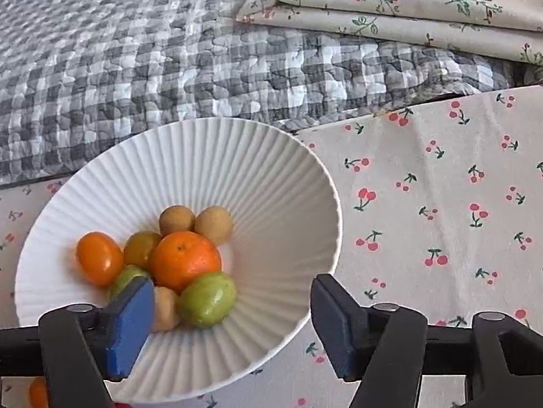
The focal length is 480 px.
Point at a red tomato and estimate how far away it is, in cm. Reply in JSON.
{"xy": [100, 258], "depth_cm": 29.7}
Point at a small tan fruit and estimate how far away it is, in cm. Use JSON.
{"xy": [216, 220], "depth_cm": 30.9}
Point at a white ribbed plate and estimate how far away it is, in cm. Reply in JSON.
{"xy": [277, 191], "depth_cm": 31.4}
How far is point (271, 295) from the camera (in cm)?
26.6
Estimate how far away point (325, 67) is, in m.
0.376
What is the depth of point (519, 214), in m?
0.266
